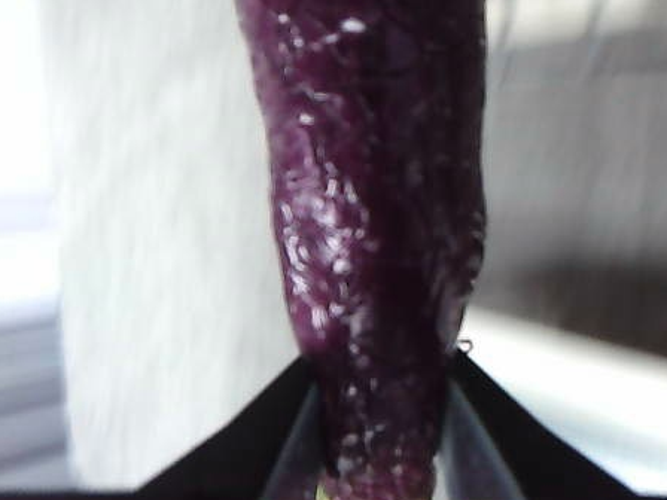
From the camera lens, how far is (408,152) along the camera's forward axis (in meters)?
0.093

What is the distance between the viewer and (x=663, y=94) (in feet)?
0.664

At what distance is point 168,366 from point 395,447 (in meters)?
0.458

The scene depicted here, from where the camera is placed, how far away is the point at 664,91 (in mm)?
202

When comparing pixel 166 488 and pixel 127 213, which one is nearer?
pixel 166 488

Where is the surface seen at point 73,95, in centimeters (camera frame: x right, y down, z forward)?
(-24.6, -14.7, 66.1)

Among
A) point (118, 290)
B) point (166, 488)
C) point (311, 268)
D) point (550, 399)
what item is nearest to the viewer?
point (166, 488)

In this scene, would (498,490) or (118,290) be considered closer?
(498,490)

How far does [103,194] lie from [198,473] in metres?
0.574

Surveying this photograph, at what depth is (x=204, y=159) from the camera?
459 mm

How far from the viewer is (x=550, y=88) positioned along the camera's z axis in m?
0.235

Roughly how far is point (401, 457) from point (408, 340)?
2.4 centimetres

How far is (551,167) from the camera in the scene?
9.40 inches

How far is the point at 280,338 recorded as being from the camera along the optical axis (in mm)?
405

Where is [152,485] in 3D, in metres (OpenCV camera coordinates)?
(-0.021, 0.027, 0.081)

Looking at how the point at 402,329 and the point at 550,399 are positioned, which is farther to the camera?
the point at 550,399

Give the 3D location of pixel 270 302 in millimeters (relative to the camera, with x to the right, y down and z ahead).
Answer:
(-38, 32, 410)

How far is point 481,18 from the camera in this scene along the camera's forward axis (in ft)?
0.303

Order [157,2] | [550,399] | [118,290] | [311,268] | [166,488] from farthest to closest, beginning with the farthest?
[118,290], [157,2], [550,399], [311,268], [166,488]

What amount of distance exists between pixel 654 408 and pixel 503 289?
70mm

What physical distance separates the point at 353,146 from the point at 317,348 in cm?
3.5

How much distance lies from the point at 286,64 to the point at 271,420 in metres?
0.050

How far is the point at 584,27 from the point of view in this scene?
22.2 centimetres
